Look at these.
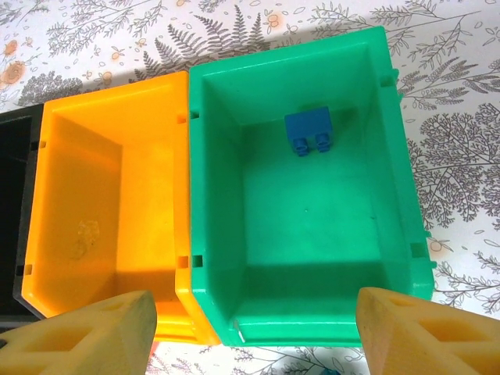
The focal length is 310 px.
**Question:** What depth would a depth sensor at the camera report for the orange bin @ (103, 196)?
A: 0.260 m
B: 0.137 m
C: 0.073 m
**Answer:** A

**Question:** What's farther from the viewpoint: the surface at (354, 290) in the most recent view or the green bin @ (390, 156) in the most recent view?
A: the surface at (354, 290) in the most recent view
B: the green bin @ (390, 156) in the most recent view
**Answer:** A

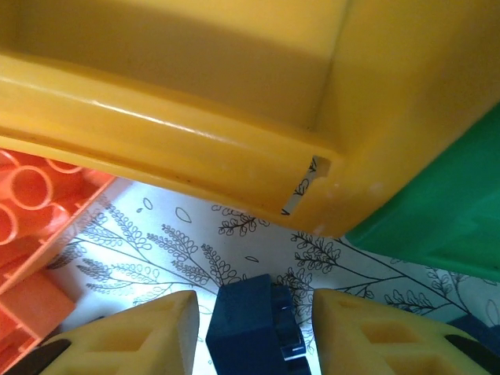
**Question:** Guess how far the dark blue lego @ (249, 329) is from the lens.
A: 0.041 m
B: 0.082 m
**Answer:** B

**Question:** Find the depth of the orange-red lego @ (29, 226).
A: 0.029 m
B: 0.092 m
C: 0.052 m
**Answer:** B

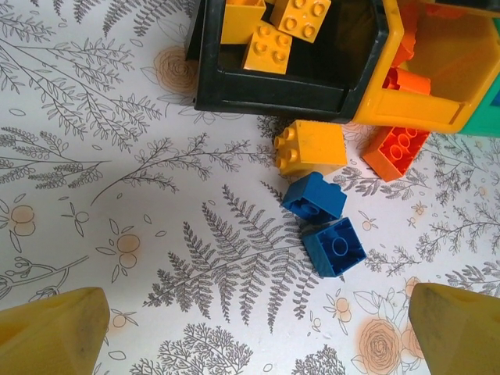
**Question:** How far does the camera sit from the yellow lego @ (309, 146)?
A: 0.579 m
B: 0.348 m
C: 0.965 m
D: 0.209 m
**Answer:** D

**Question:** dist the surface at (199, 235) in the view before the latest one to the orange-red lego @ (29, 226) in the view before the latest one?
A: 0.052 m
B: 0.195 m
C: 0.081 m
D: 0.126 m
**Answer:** A

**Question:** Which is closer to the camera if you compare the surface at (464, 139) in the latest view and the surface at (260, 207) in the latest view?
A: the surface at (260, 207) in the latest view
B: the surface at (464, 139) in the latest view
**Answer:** A

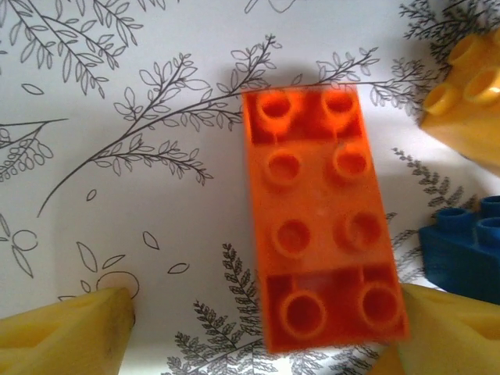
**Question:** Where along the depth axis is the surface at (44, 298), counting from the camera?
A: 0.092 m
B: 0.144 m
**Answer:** A

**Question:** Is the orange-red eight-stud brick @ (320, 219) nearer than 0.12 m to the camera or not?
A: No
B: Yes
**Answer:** B

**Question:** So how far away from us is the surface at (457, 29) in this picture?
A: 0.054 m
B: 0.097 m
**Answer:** B

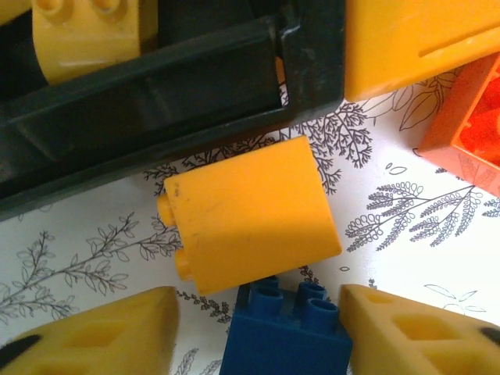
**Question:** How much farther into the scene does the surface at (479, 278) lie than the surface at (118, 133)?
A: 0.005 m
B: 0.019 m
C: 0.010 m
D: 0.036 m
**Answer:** D

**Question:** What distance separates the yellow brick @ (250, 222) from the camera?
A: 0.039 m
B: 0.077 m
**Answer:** B

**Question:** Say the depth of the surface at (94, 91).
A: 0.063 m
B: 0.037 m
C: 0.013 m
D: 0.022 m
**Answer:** A

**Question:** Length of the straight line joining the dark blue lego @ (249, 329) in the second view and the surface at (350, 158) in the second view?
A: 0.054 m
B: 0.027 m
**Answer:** A

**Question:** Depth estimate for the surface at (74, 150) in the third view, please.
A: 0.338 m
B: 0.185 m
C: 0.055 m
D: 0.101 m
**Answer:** B

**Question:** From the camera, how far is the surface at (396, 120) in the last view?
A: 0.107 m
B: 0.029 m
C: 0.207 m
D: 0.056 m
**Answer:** A

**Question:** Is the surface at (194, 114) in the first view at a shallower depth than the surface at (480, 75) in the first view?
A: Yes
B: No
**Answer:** A

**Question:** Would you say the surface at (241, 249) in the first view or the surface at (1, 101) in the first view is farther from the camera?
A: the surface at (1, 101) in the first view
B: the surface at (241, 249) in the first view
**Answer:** A

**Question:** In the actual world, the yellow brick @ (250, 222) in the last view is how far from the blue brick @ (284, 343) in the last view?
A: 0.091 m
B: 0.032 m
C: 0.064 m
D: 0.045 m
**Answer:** B

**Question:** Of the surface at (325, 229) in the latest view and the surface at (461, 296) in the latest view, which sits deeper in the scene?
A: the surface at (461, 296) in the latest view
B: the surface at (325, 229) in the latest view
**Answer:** A

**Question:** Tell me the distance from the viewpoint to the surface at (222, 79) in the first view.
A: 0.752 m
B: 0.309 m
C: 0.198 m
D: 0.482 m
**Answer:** C

